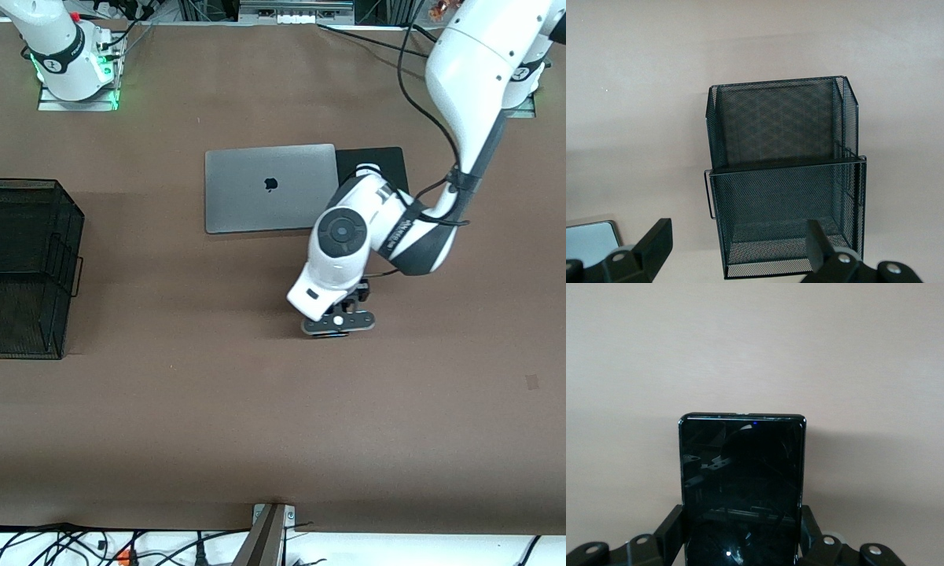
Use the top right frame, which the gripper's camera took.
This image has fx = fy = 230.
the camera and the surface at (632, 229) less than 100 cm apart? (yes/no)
Yes.

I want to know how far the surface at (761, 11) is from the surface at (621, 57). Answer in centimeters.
29.5 cm.

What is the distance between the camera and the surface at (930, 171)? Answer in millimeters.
519 mm.

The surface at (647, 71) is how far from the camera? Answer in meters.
0.464 m.

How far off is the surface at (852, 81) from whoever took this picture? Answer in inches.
18.6 in.

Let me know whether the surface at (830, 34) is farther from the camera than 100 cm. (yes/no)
No.

